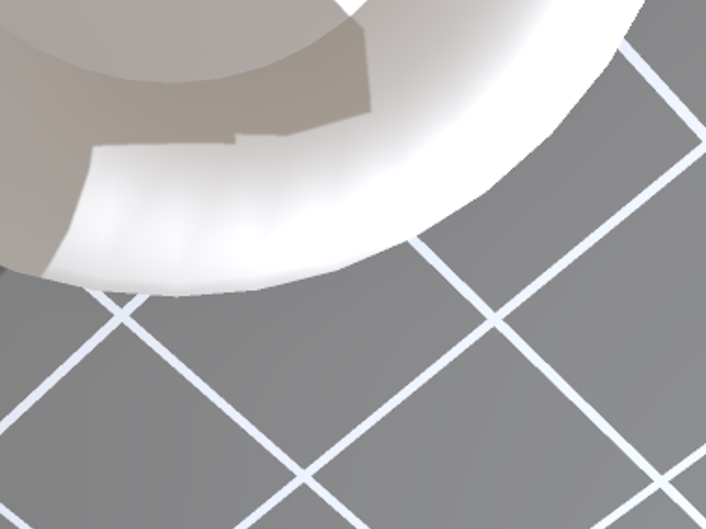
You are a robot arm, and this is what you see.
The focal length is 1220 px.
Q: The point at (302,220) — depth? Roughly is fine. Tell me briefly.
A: 22 centimetres, roughly.
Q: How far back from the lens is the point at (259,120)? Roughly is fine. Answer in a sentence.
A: The point at (259,120) sits about 22 centimetres away.
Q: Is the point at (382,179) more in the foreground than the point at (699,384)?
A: Yes
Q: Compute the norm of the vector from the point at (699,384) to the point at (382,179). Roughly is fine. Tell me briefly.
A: Close to 8 centimetres.
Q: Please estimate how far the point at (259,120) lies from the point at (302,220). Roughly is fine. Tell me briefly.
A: Around 2 centimetres.
